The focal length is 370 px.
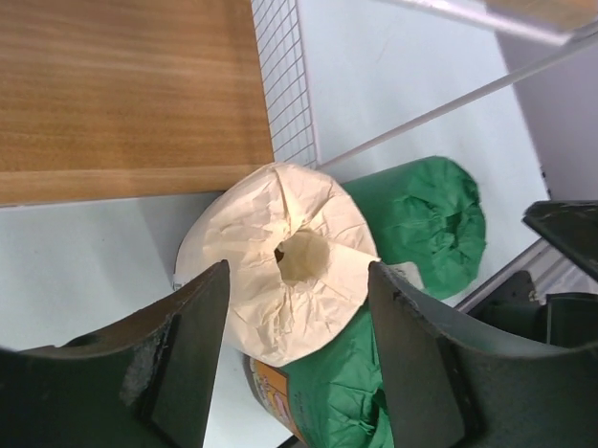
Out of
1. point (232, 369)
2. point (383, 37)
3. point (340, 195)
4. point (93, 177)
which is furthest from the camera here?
point (383, 37)

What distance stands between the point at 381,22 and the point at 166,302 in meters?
0.425

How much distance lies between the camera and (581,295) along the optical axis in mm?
368

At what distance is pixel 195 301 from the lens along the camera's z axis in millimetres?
107

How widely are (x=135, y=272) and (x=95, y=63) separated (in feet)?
0.497

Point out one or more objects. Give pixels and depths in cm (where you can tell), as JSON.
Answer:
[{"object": "beige roll", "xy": [279, 269]}, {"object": "tabletop", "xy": [78, 269], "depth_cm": 25.5}]

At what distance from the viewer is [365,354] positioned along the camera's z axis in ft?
0.753

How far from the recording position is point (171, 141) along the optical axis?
0.945 ft

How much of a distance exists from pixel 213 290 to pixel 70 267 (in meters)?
0.177

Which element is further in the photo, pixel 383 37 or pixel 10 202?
pixel 383 37

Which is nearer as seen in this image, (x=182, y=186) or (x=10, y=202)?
(x=10, y=202)

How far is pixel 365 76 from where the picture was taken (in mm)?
403

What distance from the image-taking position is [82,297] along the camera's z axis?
25.4 centimetres

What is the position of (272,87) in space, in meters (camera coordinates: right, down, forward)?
(-0.023, -0.117, 0.321)

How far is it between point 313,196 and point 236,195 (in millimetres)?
46

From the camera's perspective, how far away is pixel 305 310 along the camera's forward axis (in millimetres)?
213

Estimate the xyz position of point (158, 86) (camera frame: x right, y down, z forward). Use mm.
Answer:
(-108, -105, 286)

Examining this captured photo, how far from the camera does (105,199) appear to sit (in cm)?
26.6
